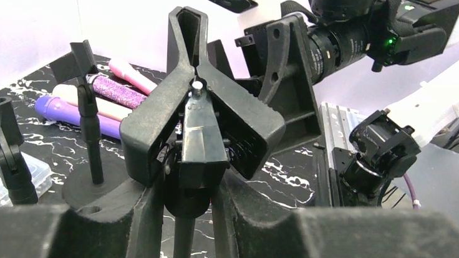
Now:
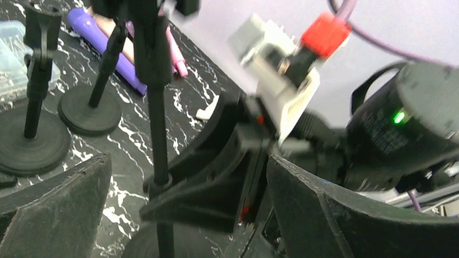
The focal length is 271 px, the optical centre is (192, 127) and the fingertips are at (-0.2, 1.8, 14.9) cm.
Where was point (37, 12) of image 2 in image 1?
out of view
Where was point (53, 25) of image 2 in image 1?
[6, 116]
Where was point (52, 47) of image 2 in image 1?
[16, 142]
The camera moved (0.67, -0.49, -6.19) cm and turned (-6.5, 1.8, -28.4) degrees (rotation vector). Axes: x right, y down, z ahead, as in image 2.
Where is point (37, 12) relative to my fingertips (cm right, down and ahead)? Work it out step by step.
Same point in image 1: out of view, so can't triangulate
Depth by eye ≈ 27.4 cm
Right of the camera ≈ -15.9 cm
Down from the camera ≈ -11.8 cm
From the fingertips = (right, down, depth) - fingertips = (-15.9, -11.8, 27.4) - (-0.2, 1.8, 14.9) = (-15.7, -13.6, 12.5) cm
If I closed now, would that point be between the fingertips? no
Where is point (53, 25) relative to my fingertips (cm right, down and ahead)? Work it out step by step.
Same point in image 1: (6, 116)
Lens distortion: small
With the camera's turn undone = (6, 116) rotated by (6.5, -1.8, 28.4) degrees = (25, -9)
Shift in y = -9 - 25 = -34 px
Pixels from centre = -9 - 127 = -136 px
Depth = (focal length * move down - pixels from centre * move ahead) / shift = (271 * (-0.49) - (-136) * (-6.19)) / (-34) = (-132.79 - 841.84) / (-34) = -974.63 / (-34) = 28.7 cm
Right of the camera = (x - centre x) * depth / focal length = (53 - 192) * 28.7 / 271 = -14.7 cm
Down from the camera = (y - centre y) * depth / focal length = (25 - 127) * 28.7 / 271 = -10.8 cm
From the fingertips = (right, down, depth) - fingertips = (-14.7, -10.8, 28.7) - (-0.2, 1.8, 14.9) = (-14.5, -12.6, 13.8) cm
If I closed now, would that point be between the fingertips? no
